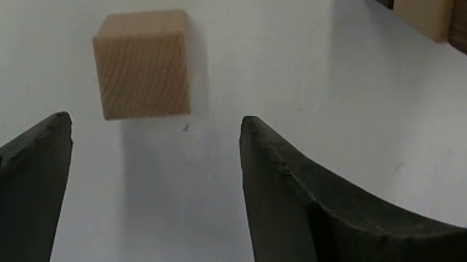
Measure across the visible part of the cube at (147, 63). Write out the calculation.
Actual size ≈ 3.0 cm
Edges: (97, 67), (189, 61)
Size in the image = √((189 - 97)² + (67 - 61)²) = 92 px
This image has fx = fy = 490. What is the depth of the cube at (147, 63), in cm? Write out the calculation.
Distance from the camera = focal length × actual size / size in the image = 490 × 3.0 / 92 = 16.0 cm
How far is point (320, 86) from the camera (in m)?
0.19
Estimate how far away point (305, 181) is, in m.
0.09
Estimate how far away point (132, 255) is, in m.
0.22
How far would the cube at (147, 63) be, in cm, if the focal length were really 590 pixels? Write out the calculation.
Distance from the camera = focal length × actual size / size in the image = 590 × 3.0 / 92 = 19.2 cm
